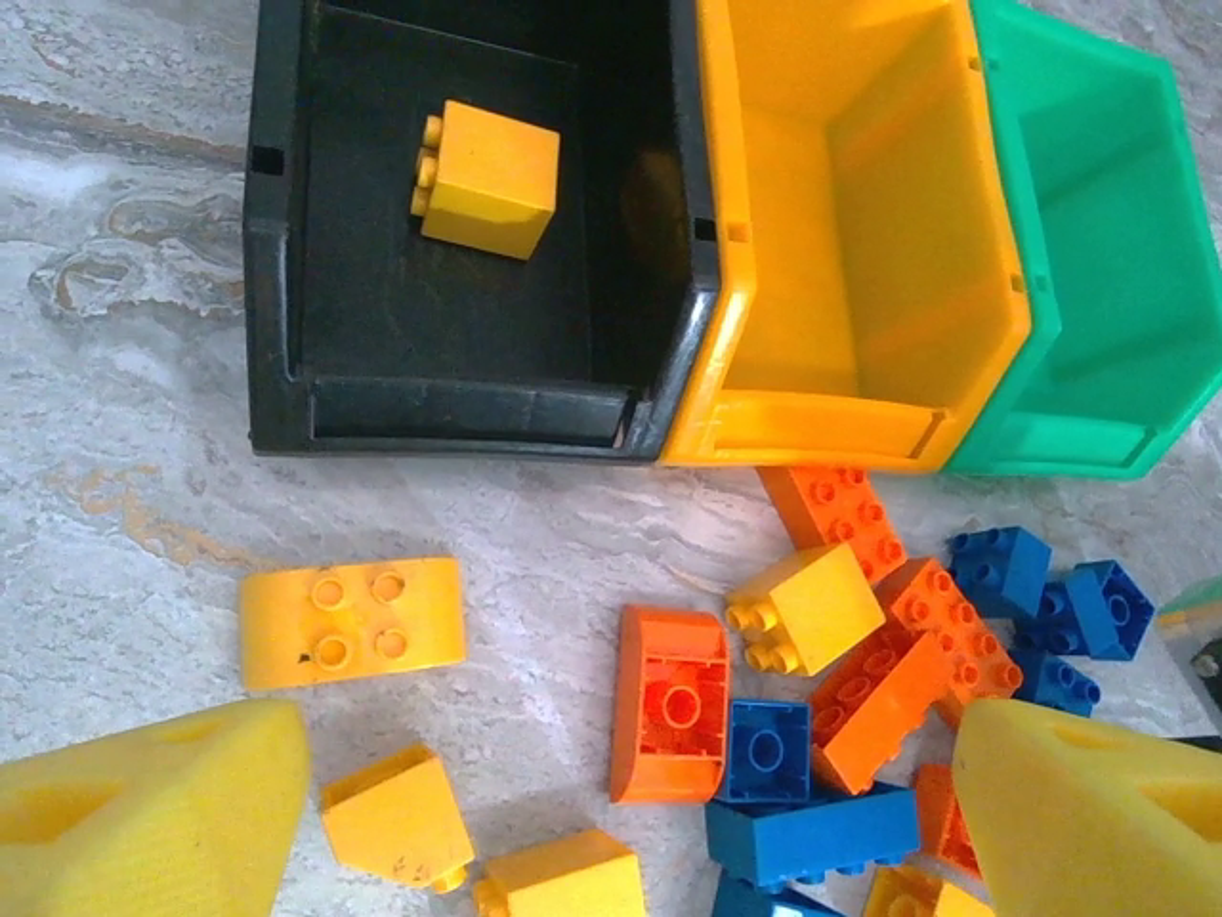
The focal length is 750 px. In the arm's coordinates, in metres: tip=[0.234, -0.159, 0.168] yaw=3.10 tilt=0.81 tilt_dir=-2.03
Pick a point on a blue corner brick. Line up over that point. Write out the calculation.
Blue corner brick: at (770, 730)
Spot straight below the gripper: (431, 699)
Gap right in the picture ≈ 0.108 m
Gap up in the picture ≈ -0.011 m
Picture right, in the arm's axes = (cos(yaw), sin(yaw)) = (cos(3.10), sin(3.10)) = (-0.999, 0.042)
Picture up, in the arm's axes = (-sin(yaw), cos(yaw)) = (-0.042, -0.999)
Move = gap right × picture right + gap up × picture up = 0.108 × (-0.999, 0.042) + (-0.011) × (-0.042, -0.999) = (-0.107, 0.016) m
New position = tip + move = (0.234, -0.159) + (-0.107, 0.016) = (0.127, -0.143) m
Distance to move = √((-0.107)² + 0.016²) = 0.108 m
Lined up before moving (within 0.02 m)? 0.108 ≥ 0.02, so no
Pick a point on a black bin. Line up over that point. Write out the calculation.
Black bin: at (396, 339)
Spot straight below the gripper: (431, 699)
Gap right in the picture ≈ -0.021 m
Gap up in the picture ≈ 0.114 m
Picture right, in the arm's axes = (cos(yaw), sin(yaw)) = (cos(3.10), sin(3.10)) = (-0.999, 0.042)
Picture up, in the arm's axes = (-sin(yaw), cos(yaw)) = (-0.042, -0.999)
Move = gap right × picture right + gap up × picture up = -0.021 × (-0.999, 0.042) + 0.114 × (-0.042, -0.999) = (0.016, -0.115) m
New position = tip + move = (0.234, -0.159) + (0.016, -0.115) = (0.250, -0.274) m
Distance to move = √(0.016² + (-0.115)²) = 0.116 m
Lined up before moving (within 0.02 m)? 0.116 ≥ 0.02, so no
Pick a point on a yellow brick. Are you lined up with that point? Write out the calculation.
Yellow brick: at (808, 610)
Spot straight below the gripper: (431, 699)
Gap right in the picture ≈ 0.118 m
Gap up in the picture ≈ 0.029 m
Picture right, in the arm's axes = (cos(yaw), sin(yaw)) = (cos(3.10), sin(3.10)) = (-0.999, 0.042)
Picture up, in the arm's axes = (-sin(yaw), cos(yaw)) = (-0.042, -0.999)
Move = gap right × picture right + gap up × picture up = 0.118 × (-0.999, 0.042) + 0.029 × (-0.042, -0.999) = (-0.119, -0.024) m
New position = tip + move = (0.234, -0.159) + (-0.119, -0.024) = (0.115, -0.183) m
Distance to move = √((-0.119)² + (-0.024)²) = 0.121 m
Lined up (within 0.02 m)? 0.121 ≥ 0.02, so no
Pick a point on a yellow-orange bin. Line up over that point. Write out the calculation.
Yellow-orange bin: at (871, 319)
Spot straight below the gripper: (431, 699)
Gap right in the picture ≈ 0.167 m
Gap up in the picture ≈ 0.151 m
Picture right, in the arm's axes = (cos(yaw), sin(yaw)) = (cos(3.10), sin(3.10)) = (-0.999, 0.042)
Picture up, in the arm's axes = (-sin(yaw), cos(yaw)) = (-0.042, -0.999)
Move = gap right × picture right + gap up × picture up = 0.167 × (-0.999, 0.042) + 0.151 × (-0.042, -0.999) = (-0.173, -0.144) m
New position = tip + move = (0.234, -0.159) + (-0.173, -0.144) = (0.061, -0.303) m
Distance to move = √((-0.173)² + (-0.144)²) = 0.225 m
Lined up before moving (within 0.02 m)? 0.225 ≥ 0.02, so no
